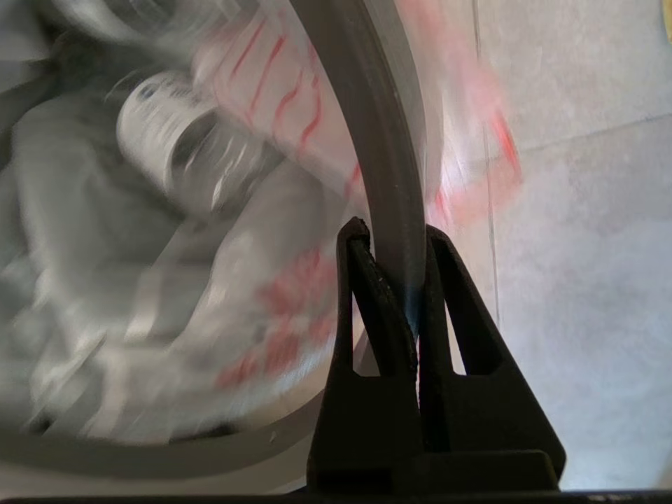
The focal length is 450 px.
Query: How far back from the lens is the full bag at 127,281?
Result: 204 mm
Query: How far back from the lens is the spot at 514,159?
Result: 429 mm
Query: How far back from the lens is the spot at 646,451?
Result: 744 mm
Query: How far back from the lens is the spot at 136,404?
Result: 188 mm
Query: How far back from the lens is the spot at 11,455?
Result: 173 mm
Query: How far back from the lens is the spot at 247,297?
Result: 188 mm
